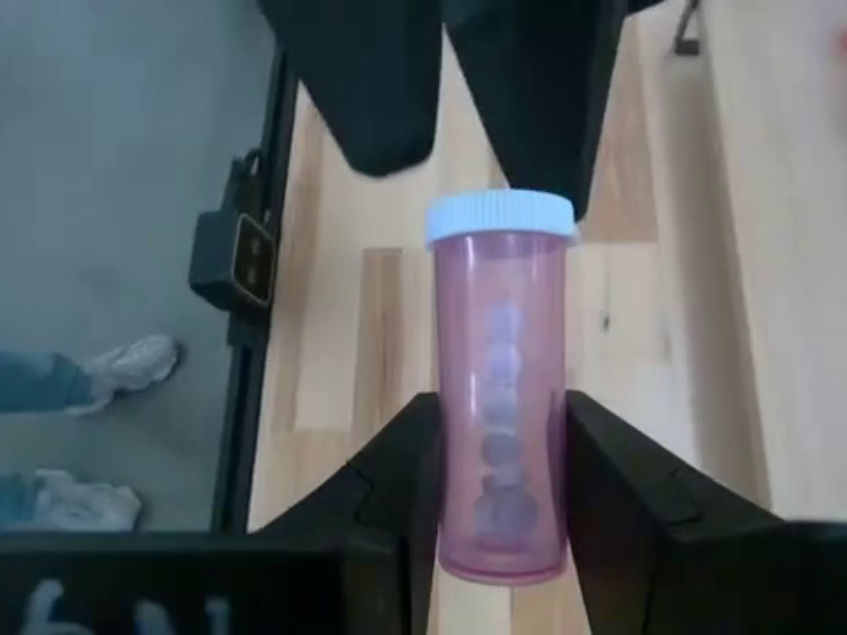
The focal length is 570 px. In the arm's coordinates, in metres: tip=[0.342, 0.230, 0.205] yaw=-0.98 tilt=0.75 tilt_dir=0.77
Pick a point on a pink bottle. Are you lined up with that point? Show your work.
Pink bottle: pixel (500, 388)
Spot straight below the gripper: (495, 418)
Gap right in the picture: about 0.003 m
Gap up in the picture: about 0.001 m
Picture right, in the arm's axes = (cos(yaw), sin(yaw)) = (cos(-0.98), sin(-0.98)) = (0.557, -0.830)
Picture up, in the arm's axes = (-sin(yaw), cos(yaw)) = (0.830, 0.557)
Move = gap right * picture right + gap up * picture up = 0.003 * (0.557, -0.830) + 0.001 * (0.830, 0.557) = (0.003, -0.002) m
New position = tip + move = (0.342, 0.230) + (0.003, -0.002) = (0.345, 0.228) m
Distance to move = sqrt(0.003^2 + (-0.002)^2) = 0.004 m
Lined up (within 0.02 m)? 0.004 < 0.02, so yes
